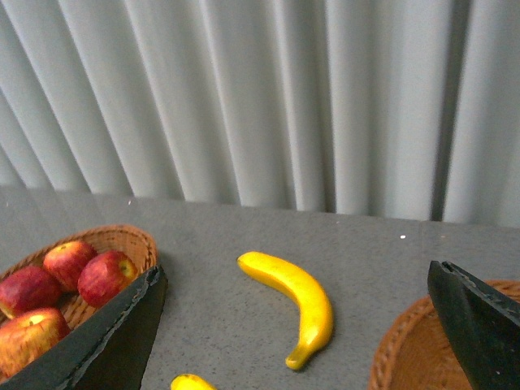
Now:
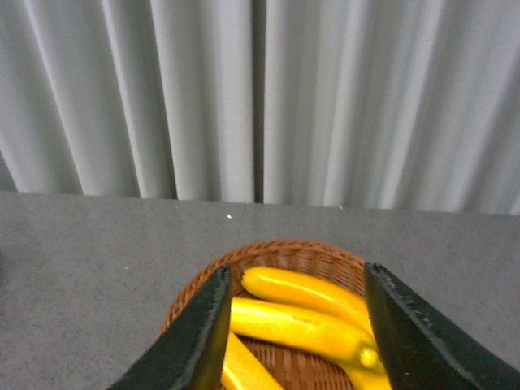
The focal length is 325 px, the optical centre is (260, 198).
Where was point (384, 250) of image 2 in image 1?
out of view
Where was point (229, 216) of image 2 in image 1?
[403, 236]
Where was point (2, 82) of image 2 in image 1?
[179, 101]
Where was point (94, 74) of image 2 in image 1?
[259, 84]
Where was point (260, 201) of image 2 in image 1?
[437, 218]
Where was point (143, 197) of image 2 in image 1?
[299, 209]
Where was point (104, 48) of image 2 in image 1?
[269, 56]
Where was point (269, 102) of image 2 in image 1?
[465, 98]
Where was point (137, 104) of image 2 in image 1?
[301, 111]
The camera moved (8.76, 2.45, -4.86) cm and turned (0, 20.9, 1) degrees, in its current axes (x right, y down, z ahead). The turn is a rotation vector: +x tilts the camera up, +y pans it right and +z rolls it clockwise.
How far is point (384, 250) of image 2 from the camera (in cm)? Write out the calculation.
Match in image 1: out of view, so can't triangulate
Depth by eye ≈ 52.9 cm
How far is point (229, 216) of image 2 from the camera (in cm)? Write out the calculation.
Match in image 1: (403, 236)
Lens distortion: small
Corrected for the turn = (403, 236) rotated by (0, -20.9, -1) degrees = (277, 232)
Disparity in x = 277 - 229 = 48 px
Pixels from centre = 277 - 260 = 17 px
Depth = (focal length × move right - pixels from centre × move ahead) / disparity = (325 × 8.76 - 17 × (-4.86)) / 48 = (2847 - (-82.62)) / 48 = 2929.62 / 48 = 61.0 cm
